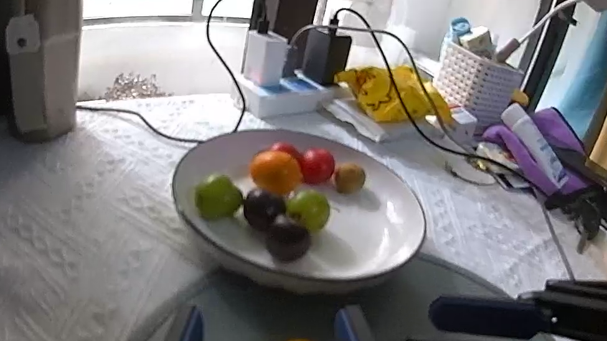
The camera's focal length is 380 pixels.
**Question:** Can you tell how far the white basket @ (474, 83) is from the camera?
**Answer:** 43.5 centimeters.

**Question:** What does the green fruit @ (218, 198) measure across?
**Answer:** 2.8 centimeters.

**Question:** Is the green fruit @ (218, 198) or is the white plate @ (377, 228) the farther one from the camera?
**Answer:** The white plate.

